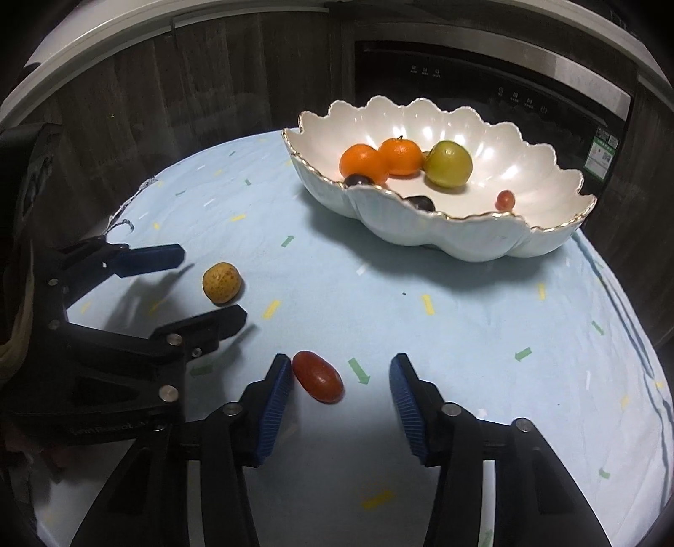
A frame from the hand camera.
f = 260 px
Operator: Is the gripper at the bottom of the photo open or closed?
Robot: The gripper is open.
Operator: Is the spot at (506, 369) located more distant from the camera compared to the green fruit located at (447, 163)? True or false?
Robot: false
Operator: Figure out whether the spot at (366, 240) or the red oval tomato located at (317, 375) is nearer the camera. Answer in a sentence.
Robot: Pretty sure it's the red oval tomato located at (317, 375).
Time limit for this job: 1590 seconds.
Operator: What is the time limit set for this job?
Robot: 1590 seconds
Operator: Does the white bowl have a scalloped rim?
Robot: Yes, it does.
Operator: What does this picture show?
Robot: Black robot grippers reach over a light blue cloth with a small red oval fruit and a round brownish one on it, near a scalloped white bowl of fruit.
